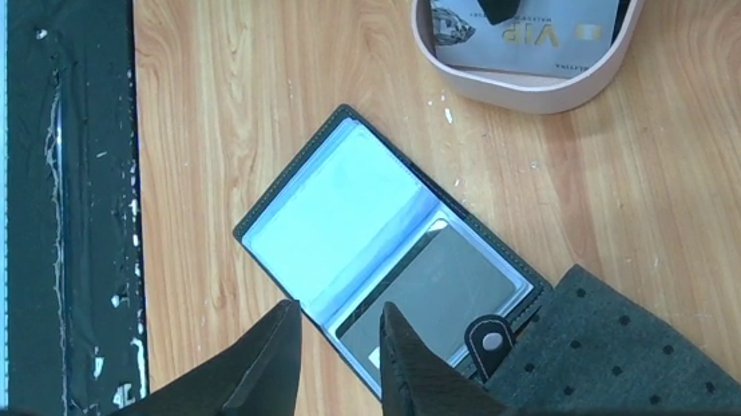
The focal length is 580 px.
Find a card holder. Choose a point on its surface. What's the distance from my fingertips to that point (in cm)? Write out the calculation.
Where the fingertips would meet: pixel (335, 315), depth ≈ 14.9 cm
Card holder: pixel (361, 237), depth ≈ 31.4 cm
Ahead = object depth − fingertip depth = 31.4 − 14.9 = 16.5 cm
Right of the fingertips ≈ 0.8 cm
Down from the fingertips ≈ -2.1 cm
Distance = √(ahead² + right² + down²) = √(16.5² + 0.8² + (-2.1)²) = 16.7 cm
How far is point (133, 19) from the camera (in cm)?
41.5
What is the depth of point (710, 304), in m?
0.258
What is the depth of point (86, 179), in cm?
40.4
